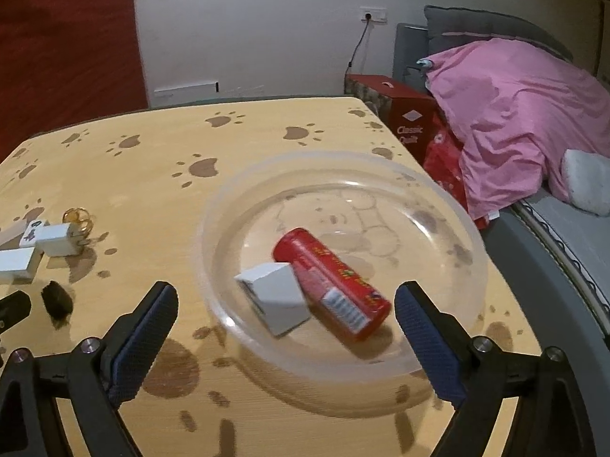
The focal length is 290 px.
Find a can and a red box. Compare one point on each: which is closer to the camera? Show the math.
Can: at (332, 286), depth: about 17.8 cm
Red box: at (408, 112), depth: about 124.3 cm
Comparison: 17.8 < 124.3
Closer to the camera: can
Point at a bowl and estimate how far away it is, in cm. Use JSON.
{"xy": [381, 214], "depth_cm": 27.3}
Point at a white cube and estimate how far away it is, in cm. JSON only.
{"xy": [272, 288], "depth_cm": 18.1}
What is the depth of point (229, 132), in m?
0.408
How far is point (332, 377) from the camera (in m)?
0.128
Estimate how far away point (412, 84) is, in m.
1.434
